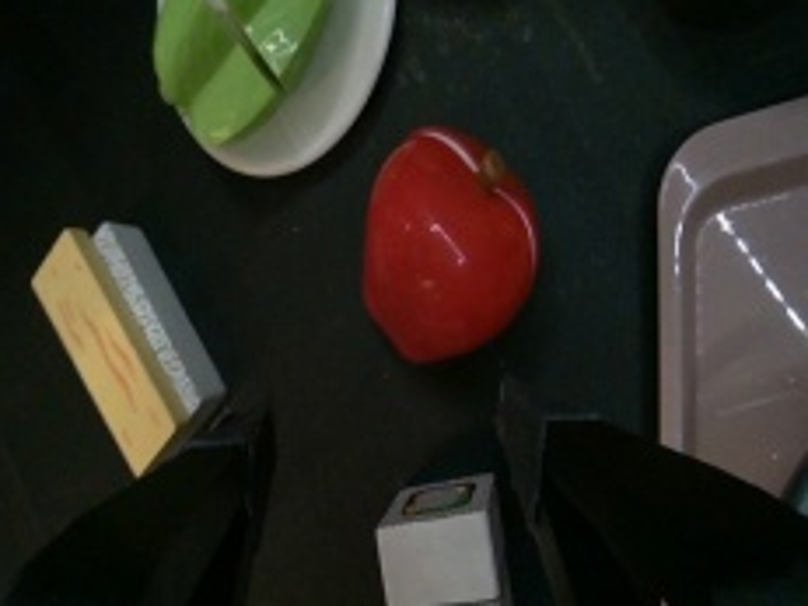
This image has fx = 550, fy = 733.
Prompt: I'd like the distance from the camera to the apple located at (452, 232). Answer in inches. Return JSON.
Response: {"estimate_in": 7.2}

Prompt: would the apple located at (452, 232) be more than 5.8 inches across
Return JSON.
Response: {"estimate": false}

